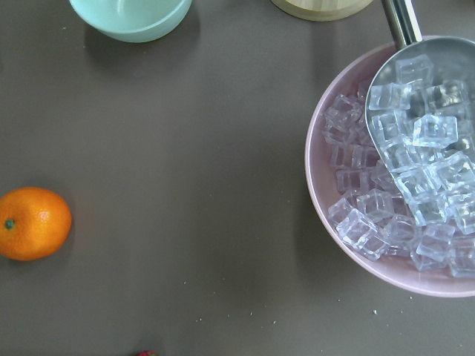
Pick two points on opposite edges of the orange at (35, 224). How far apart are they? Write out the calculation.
Physical size ≈ 6.9 cm
Opposite edges: (35, 188), (35, 259)
Size in the image = 259 - 188 = 71 px
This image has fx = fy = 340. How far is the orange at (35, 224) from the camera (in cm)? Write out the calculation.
Distance from the camera = focal length · physical size / size in the image = 340 · 6.9 / 71 = 33.0 cm
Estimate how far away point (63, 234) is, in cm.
34.5
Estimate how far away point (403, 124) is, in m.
0.271
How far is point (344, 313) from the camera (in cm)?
33.8
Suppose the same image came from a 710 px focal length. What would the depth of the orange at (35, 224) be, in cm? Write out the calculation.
Distance from the camera = focal length · physical size / size in the image = 710 · 6.9 / 71 = 69.0 cm
